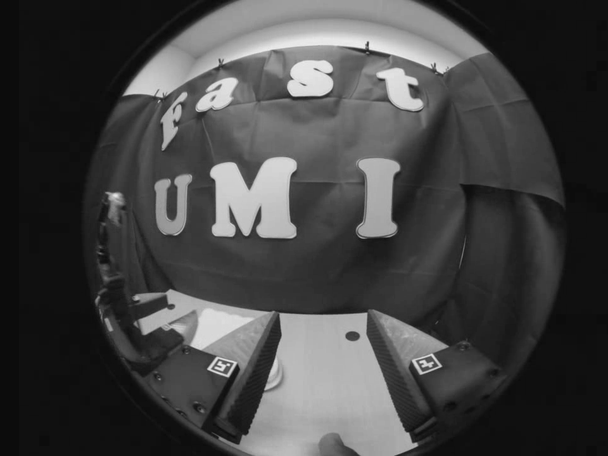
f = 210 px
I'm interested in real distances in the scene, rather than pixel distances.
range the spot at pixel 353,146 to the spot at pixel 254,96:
473 mm
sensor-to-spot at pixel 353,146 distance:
667 mm
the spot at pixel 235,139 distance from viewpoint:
704 mm
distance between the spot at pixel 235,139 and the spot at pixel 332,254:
614 mm
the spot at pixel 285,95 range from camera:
658 mm
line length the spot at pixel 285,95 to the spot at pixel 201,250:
788 mm
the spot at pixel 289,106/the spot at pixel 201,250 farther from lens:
the spot at pixel 201,250
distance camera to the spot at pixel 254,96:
674 mm
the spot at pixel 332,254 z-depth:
730 mm
